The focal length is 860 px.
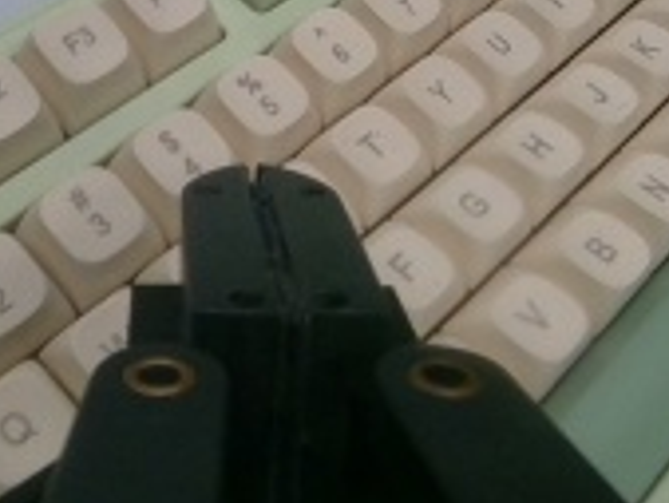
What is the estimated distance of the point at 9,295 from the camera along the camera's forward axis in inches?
4.55

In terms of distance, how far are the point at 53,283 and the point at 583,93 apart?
10.1cm

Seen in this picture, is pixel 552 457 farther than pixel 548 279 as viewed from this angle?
No

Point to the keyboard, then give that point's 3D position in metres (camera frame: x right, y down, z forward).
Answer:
(552, 53), at (0.040, -0.038, 0.172)

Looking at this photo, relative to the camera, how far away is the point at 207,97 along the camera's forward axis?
5.54 inches

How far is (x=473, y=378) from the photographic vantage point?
0.073m

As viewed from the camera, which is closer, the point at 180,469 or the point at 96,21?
the point at 180,469

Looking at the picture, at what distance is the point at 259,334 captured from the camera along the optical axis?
2.94 inches

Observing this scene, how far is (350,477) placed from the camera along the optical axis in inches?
3.06

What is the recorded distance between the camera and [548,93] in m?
0.165

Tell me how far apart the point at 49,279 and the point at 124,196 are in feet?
0.056

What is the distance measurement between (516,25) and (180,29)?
0.064 m

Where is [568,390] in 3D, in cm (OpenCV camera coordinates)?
(3.4, 2.1, 14.2)

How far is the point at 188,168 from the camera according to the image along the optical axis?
0.133 metres

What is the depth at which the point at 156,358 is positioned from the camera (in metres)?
0.069

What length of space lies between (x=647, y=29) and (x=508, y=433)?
0.133 m

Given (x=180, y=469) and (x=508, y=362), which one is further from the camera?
(x=508, y=362)

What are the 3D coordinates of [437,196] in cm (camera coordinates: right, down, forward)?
(1.6, -0.9, 14.6)
